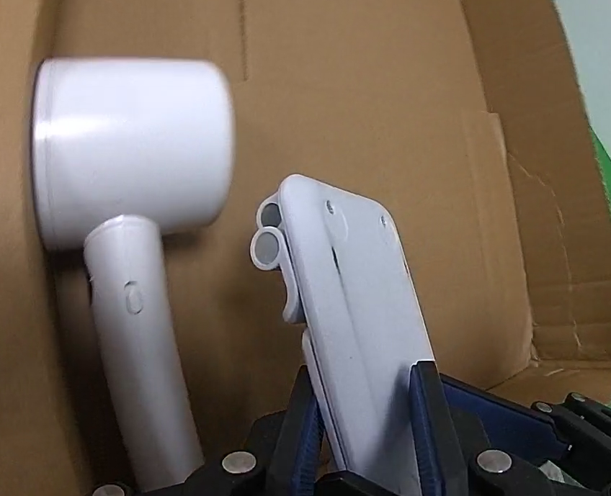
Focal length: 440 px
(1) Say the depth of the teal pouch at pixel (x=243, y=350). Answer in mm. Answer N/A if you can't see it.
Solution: N/A
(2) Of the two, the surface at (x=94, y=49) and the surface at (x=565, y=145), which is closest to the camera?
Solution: The surface at (x=94, y=49) is closest.
